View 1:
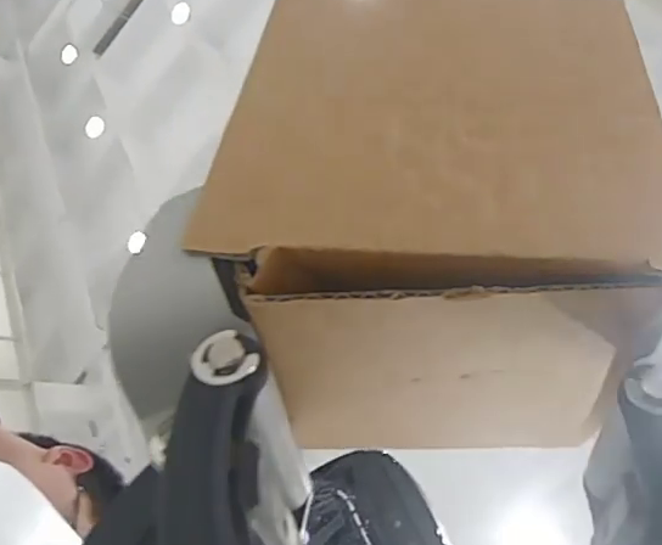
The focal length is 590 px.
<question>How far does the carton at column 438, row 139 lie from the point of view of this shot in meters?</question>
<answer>0.102</answer>
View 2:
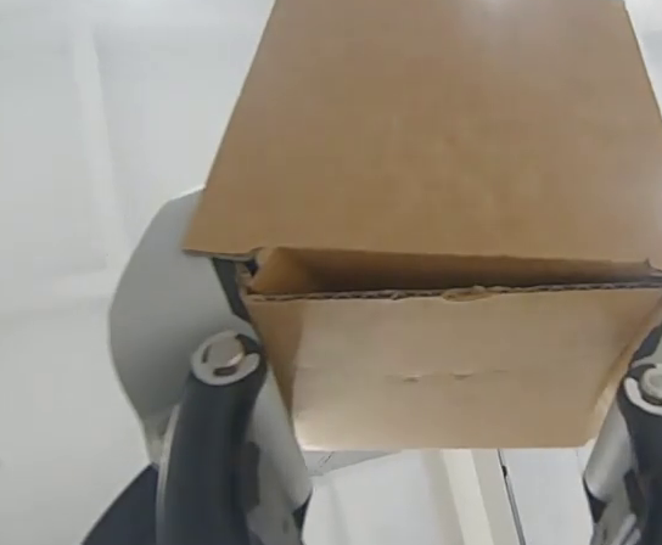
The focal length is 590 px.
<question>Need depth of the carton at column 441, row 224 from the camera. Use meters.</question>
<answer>0.091</answer>
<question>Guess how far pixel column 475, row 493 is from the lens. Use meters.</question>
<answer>5.123</answer>
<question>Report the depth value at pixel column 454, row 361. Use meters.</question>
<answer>0.105</answer>
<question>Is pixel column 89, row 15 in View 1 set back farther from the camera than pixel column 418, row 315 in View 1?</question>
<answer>yes</answer>
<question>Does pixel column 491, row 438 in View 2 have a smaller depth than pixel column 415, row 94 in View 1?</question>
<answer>no</answer>
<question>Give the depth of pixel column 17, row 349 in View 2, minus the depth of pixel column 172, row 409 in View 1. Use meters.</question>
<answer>5.331</answer>
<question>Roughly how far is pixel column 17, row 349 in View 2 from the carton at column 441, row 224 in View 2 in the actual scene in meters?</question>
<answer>5.987</answer>
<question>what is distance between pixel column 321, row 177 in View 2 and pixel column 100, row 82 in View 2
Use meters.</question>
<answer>6.226</answer>
